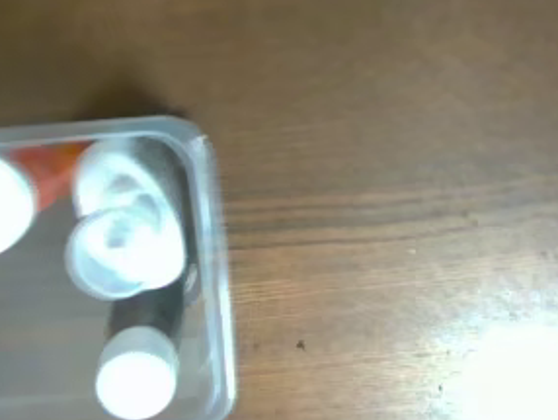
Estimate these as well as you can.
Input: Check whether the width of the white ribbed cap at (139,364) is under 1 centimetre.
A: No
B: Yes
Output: A
